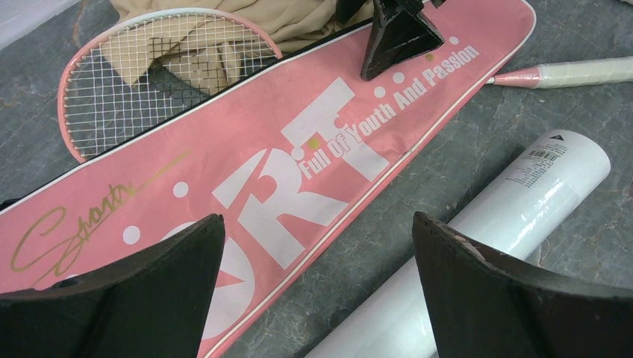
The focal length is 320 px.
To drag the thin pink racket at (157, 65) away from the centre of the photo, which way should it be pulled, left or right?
left
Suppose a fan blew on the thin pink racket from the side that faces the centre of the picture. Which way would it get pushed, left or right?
left
